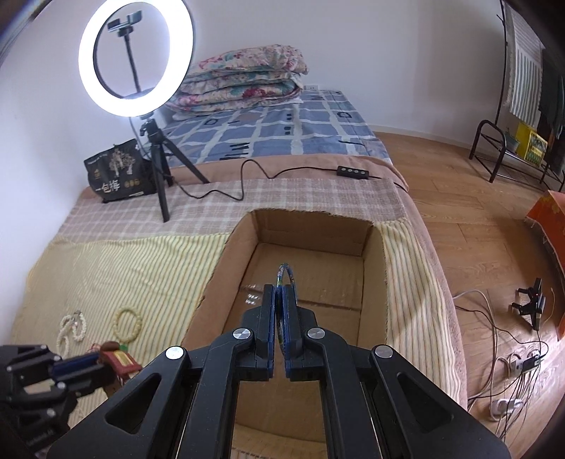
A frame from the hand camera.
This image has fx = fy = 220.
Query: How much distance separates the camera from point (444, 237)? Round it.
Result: 27 inches.
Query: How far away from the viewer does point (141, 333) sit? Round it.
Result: 9 inches.
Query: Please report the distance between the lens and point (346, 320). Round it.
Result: 9 inches.
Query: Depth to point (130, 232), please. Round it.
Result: 15 inches.
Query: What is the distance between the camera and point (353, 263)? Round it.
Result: 11 inches.
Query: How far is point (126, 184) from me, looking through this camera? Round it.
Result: 17 inches.
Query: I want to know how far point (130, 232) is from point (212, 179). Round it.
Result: 9 inches.
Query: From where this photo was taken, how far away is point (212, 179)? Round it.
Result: 18 inches.
